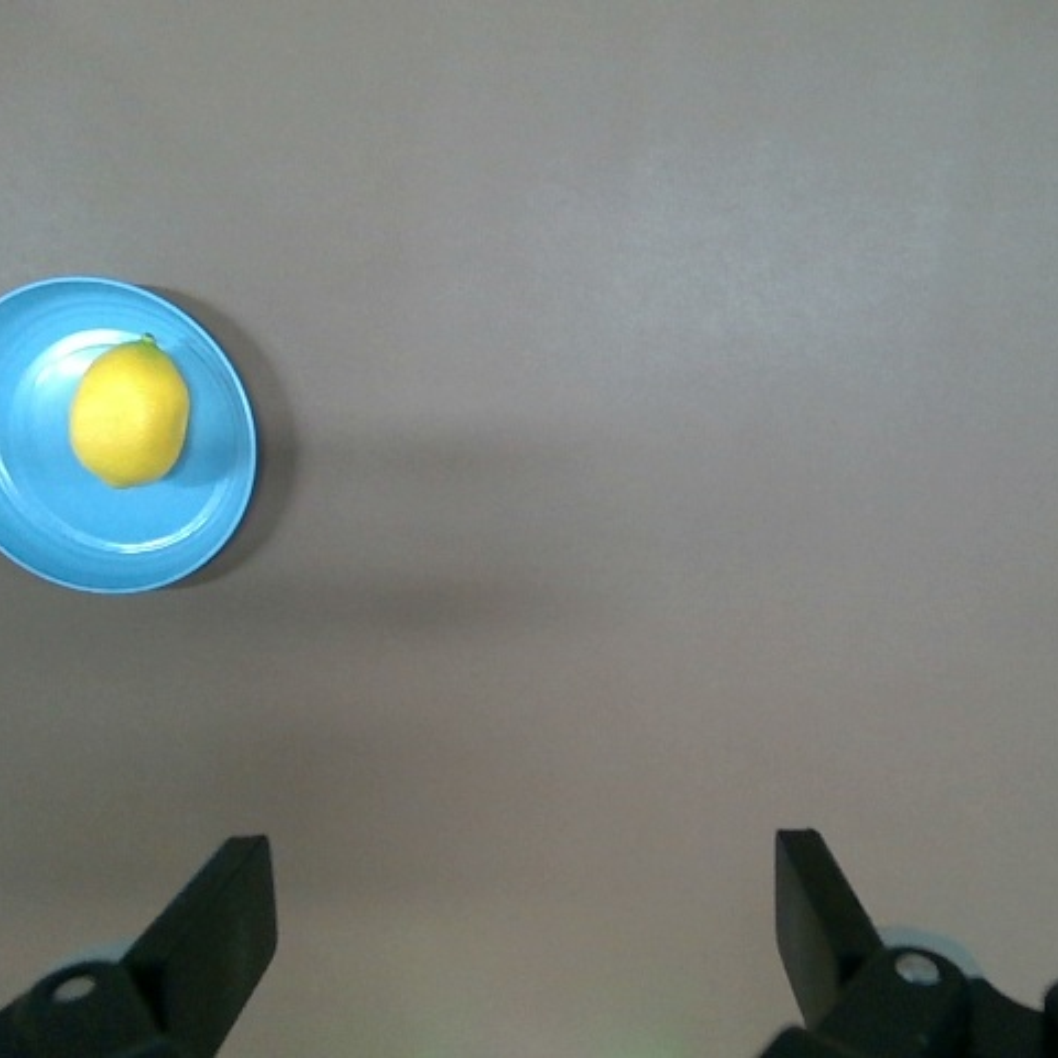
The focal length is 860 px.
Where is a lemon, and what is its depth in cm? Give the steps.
Position in the image: (131, 413)
Edge pixels: (83, 465), (177, 371)
Size in the image = sqrt((177 - 83)^2 + (465 - 371)^2) = 133 px
Actual size ≈ 7.6 cm
Depth = focal length * actual size / size in the image = 860 * 7.6 / 133 = 49.1 cm
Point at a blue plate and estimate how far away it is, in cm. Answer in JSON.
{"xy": [5, 474], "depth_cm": 54.0}
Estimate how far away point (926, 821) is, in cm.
61.0
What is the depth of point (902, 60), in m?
0.511
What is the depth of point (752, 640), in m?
0.582
